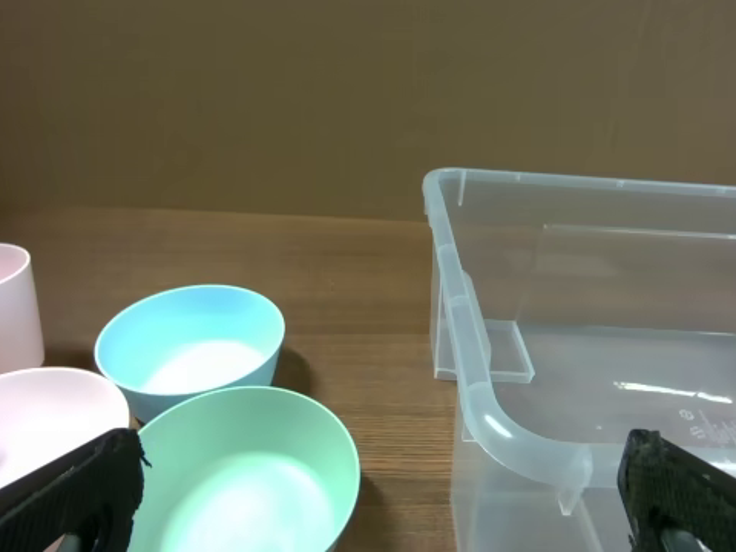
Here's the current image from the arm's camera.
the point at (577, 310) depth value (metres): 0.416
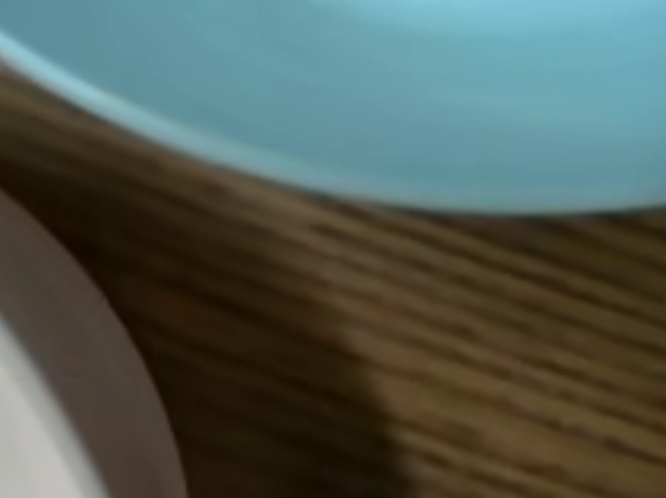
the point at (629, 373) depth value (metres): 0.110
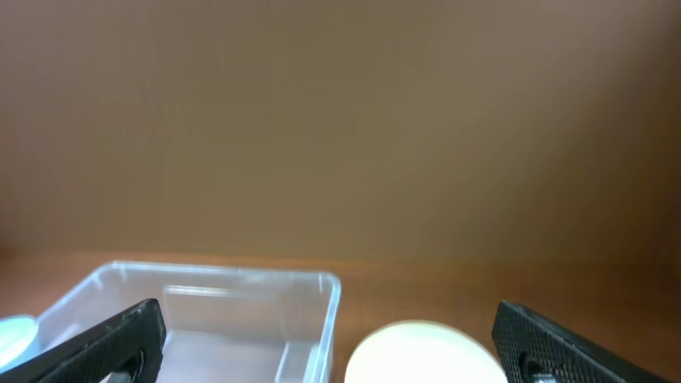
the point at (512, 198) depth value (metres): 0.631
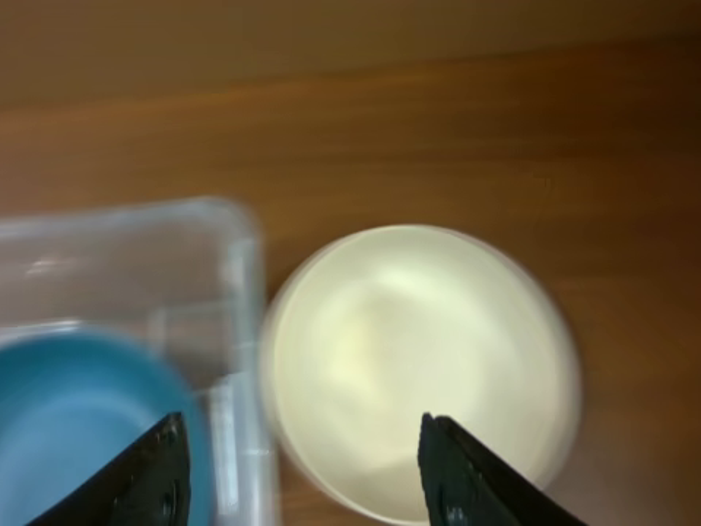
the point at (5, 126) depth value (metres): 0.444
